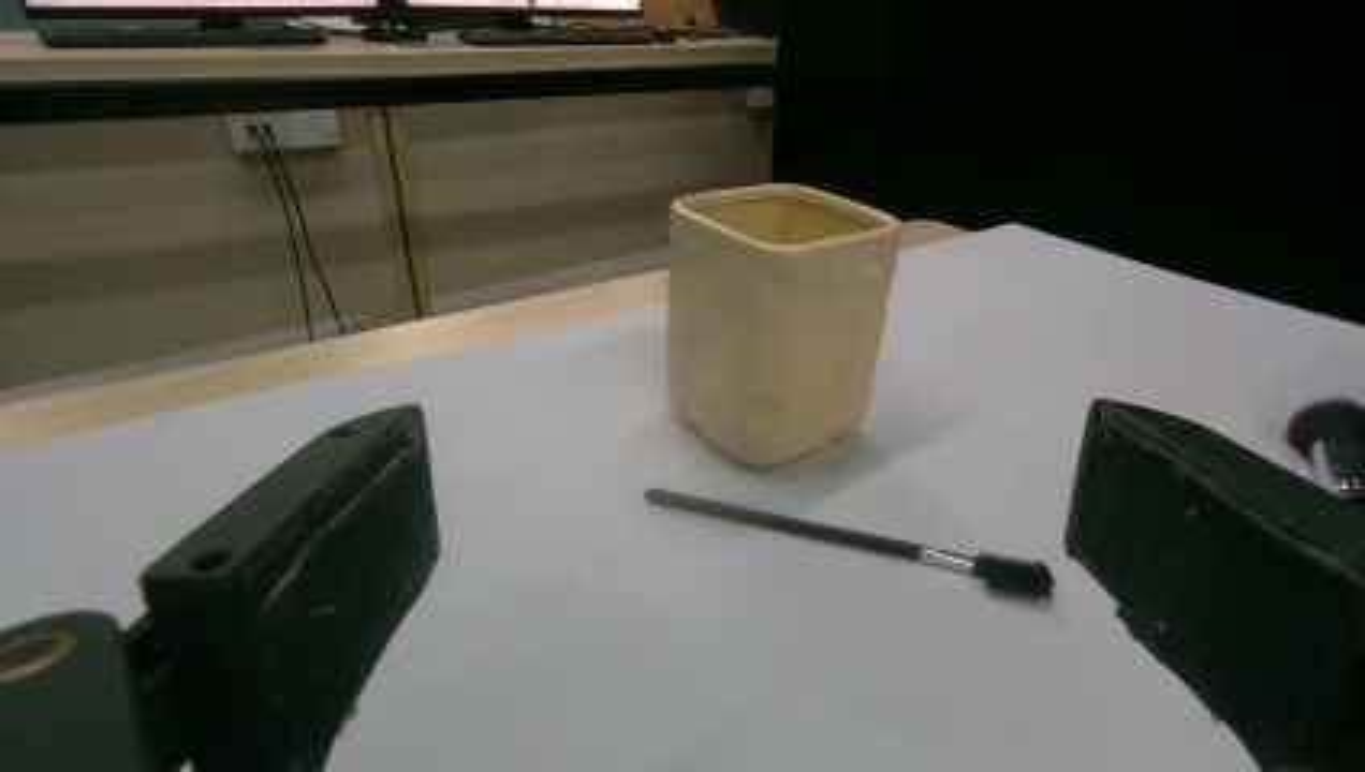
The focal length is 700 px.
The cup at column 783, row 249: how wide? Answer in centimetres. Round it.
~10 centimeters
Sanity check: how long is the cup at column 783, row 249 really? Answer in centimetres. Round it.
~14 centimeters
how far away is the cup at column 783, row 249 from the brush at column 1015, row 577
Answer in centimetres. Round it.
~15 centimeters
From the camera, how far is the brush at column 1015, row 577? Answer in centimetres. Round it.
~26 centimeters
